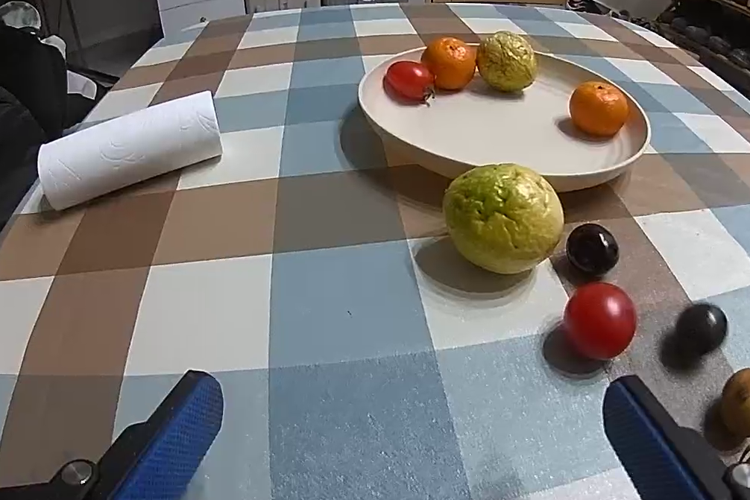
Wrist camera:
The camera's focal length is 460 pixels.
Where, right or left, would the large yellow-green fruit at (505, 217) be in a top-bottom flipped copy of the picture?
A. right B. left
A
Suppose another picture is butted against this photo's right edge. Is the red tomato at (600, 315) nearer that shared border than the opposite edge?
A. yes B. no
A
Gust hitting the red tomato at (600, 315) on its centre-facing side: would it move right or left in the photo?
A. right B. left
A
